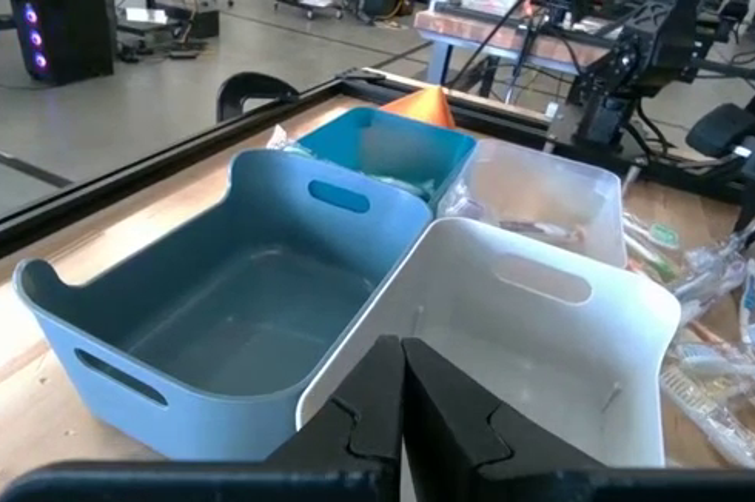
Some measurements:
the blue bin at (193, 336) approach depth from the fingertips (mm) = 176
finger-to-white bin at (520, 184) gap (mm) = 423
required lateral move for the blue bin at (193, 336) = left
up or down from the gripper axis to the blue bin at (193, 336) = down
